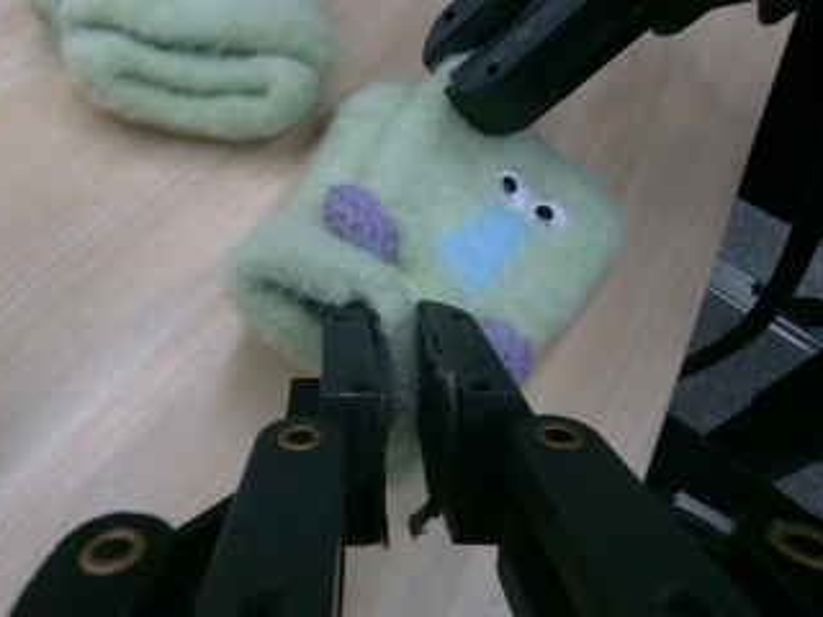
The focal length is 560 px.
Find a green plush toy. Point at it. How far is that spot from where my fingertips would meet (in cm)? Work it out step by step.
Where the fingertips would meet: at (397, 345), depth ~ 11.4 cm
Green plush toy: at (204, 68), depth ~ 14.1 cm
Forward = object depth - fingertip depth = 14.1 - 11.4 = 2.7 cm
Right of the fingertips ~ -4.7 cm
Down from the fingertips ~ -6.9 cm
Distance = sqrt(forward**2 + right**2 + down**2) = sqrt(2.7**2 + (-4.7)**2 + (-6.9)**2) = 8.8 cm
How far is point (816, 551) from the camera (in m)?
0.055
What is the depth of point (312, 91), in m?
0.150
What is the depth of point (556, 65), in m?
0.121
